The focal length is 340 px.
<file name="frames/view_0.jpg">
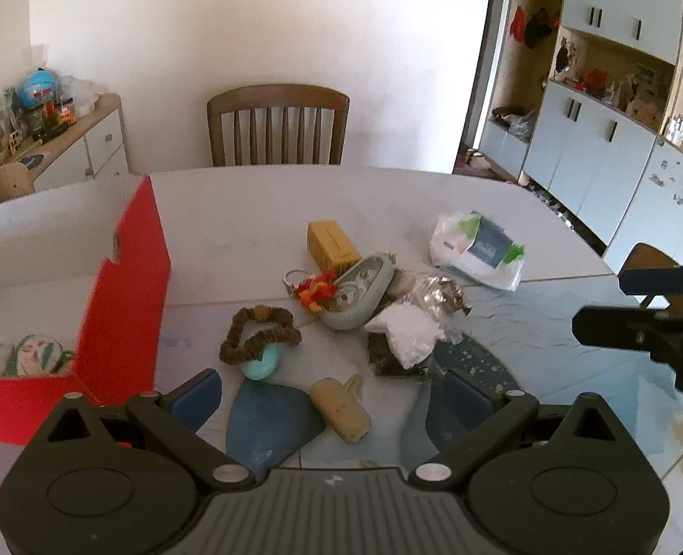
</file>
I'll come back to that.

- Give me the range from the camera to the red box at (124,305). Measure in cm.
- 19.5 centimeters
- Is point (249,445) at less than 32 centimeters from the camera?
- yes
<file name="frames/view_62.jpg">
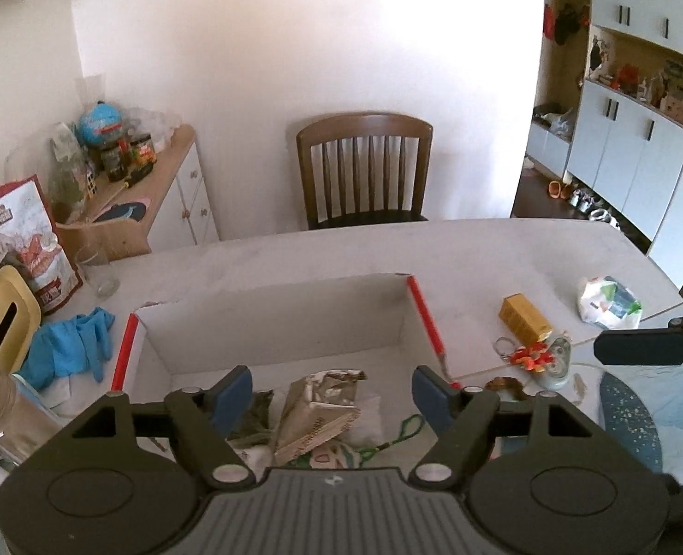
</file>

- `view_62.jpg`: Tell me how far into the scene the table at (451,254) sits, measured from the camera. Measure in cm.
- 51.7 centimeters
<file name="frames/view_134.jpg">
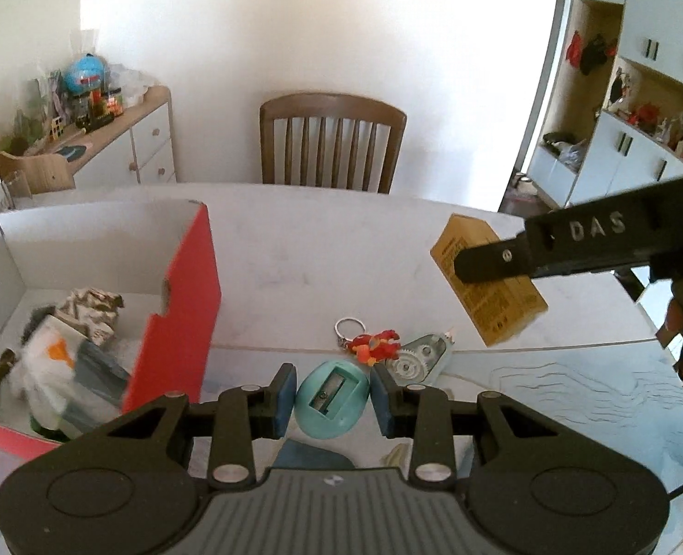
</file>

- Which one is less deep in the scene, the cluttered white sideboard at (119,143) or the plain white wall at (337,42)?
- the cluttered white sideboard
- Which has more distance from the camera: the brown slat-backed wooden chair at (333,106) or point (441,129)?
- point (441,129)
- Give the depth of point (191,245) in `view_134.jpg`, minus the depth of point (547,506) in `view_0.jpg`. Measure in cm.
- 19.3 centimeters
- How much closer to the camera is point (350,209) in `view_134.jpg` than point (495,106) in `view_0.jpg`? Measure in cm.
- 212.5 centimeters
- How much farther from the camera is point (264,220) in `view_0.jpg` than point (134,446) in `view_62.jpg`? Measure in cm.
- 35.1 centimeters
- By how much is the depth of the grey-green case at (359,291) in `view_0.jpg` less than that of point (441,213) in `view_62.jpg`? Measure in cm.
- 110.3 centimeters
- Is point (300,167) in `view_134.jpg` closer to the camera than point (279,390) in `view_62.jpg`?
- no
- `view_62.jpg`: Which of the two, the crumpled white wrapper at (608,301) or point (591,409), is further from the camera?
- the crumpled white wrapper at (608,301)
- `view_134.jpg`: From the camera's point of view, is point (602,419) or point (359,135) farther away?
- point (359,135)
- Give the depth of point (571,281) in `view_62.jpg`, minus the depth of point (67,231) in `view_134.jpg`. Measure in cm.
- 21.1 centimeters
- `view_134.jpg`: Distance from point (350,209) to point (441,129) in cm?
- 83.0 centimeters
